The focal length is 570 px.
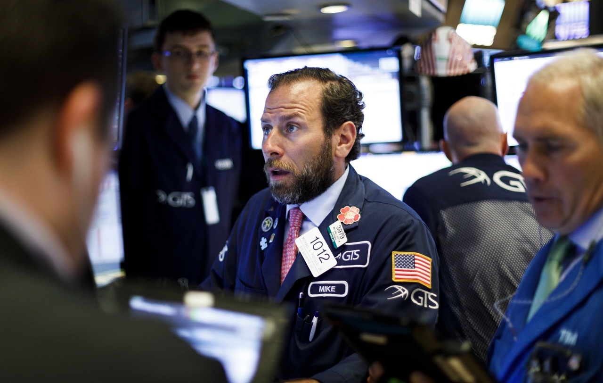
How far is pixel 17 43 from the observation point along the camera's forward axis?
1.91ft

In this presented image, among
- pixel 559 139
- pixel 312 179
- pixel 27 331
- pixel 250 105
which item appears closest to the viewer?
pixel 27 331

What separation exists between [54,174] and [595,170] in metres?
1.00

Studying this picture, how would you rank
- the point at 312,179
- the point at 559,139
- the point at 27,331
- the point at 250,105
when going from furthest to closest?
the point at 250,105
the point at 312,179
the point at 559,139
the point at 27,331

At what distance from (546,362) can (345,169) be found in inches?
46.1

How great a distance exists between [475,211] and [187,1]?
9.02 feet

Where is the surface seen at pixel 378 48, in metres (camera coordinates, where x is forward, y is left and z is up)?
(2.98, -0.40, 0.74)

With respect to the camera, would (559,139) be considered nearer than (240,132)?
Yes

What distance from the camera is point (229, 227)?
10.6 feet

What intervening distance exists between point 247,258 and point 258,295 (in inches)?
6.2

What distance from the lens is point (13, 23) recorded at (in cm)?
58

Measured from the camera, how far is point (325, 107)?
2.08m

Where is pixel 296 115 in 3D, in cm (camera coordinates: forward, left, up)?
(204, 2, 27)

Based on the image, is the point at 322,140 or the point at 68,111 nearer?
the point at 68,111

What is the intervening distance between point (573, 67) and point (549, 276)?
0.45m

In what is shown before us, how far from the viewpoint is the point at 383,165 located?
116 inches

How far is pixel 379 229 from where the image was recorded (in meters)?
1.85

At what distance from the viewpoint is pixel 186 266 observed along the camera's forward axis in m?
3.07

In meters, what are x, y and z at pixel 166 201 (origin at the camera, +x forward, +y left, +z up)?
(3.04, 0.72, -0.05)

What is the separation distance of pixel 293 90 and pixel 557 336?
4.12 feet

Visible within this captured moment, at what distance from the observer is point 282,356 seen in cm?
180

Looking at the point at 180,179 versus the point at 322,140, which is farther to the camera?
the point at 180,179

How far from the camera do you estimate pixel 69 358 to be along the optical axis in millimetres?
553
